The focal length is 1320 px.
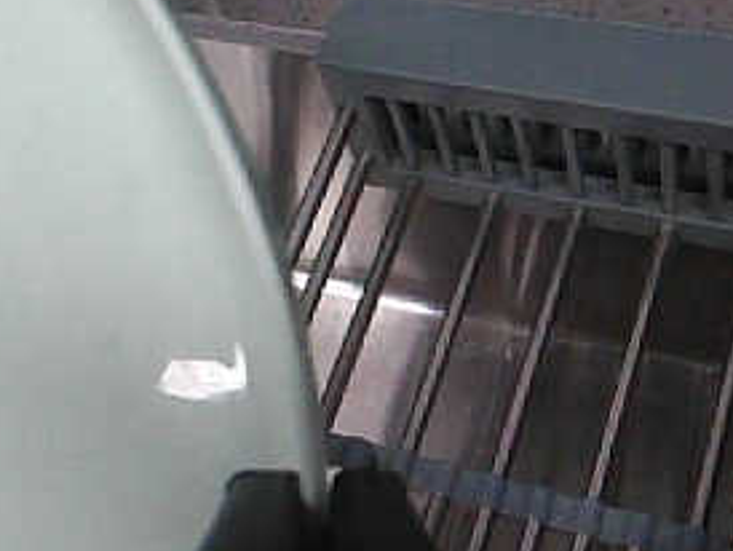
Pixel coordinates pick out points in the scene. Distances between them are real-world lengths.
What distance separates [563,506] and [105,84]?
31.1cm

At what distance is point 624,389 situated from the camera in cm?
44.4

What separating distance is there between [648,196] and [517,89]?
63 millimetres

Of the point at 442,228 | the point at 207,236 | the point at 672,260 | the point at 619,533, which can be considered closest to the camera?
the point at 207,236

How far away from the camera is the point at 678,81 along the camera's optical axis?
453 mm

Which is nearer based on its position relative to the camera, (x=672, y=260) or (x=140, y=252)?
(x=140, y=252)

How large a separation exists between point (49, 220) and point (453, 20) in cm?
35.3

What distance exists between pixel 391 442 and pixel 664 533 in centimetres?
11.3

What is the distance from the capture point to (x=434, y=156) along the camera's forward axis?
51.8cm

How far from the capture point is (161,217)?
0.151m

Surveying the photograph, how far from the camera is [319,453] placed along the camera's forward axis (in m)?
0.134

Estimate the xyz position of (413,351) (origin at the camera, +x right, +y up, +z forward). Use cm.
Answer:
(1.8, -2.9, 50.3)

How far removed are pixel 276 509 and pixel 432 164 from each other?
42.2 centimetres

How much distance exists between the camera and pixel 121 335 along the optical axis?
0.506 ft

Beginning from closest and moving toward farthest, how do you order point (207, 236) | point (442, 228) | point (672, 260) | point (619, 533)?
point (207, 236) → point (619, 533) → point (672, 260) → point (442, 228)

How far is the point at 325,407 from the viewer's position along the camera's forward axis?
1.642 ft

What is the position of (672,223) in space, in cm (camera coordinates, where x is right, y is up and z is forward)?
(11.0, 1.9, 48.0)

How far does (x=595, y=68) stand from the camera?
463 millimetres

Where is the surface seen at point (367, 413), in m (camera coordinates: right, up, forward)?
(0.000, -0.052, 0.501)

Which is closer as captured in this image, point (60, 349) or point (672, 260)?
point (60, 349)

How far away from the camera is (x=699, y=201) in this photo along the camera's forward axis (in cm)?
48.1

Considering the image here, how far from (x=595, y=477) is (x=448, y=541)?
55 millimetres

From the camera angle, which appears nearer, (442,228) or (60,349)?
(60,349)
